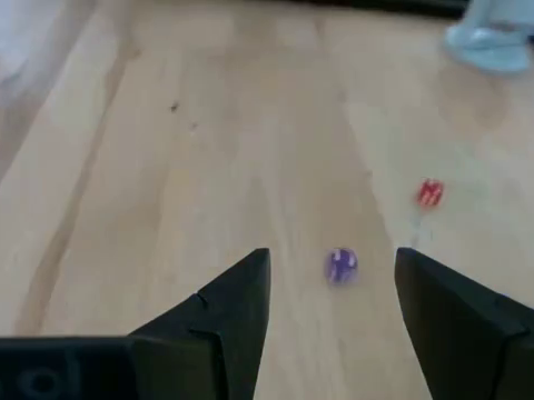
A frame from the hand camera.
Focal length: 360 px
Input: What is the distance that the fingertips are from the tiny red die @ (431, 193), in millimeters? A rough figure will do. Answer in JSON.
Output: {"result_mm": 170}
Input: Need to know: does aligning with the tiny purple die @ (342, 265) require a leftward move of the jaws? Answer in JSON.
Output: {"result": false}
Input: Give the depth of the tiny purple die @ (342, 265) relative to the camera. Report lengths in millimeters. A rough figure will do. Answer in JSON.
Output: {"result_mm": 207}
